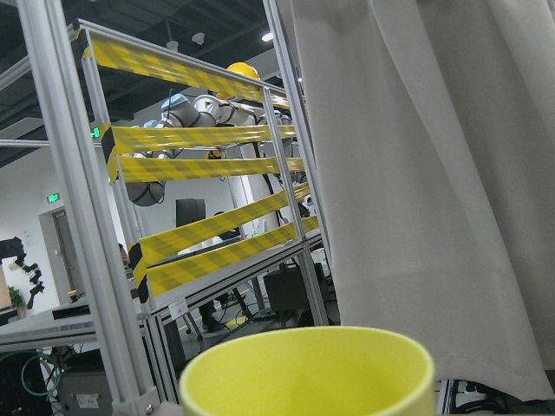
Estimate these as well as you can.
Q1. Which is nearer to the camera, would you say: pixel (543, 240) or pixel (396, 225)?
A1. pixel (543, 240)

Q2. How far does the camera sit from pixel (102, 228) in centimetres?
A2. 41.0

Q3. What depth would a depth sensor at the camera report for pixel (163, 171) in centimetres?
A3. 146.0

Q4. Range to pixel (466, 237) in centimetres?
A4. 77.4

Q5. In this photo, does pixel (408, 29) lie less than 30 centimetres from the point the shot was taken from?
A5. No

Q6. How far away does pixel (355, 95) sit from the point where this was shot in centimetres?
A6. 90.6

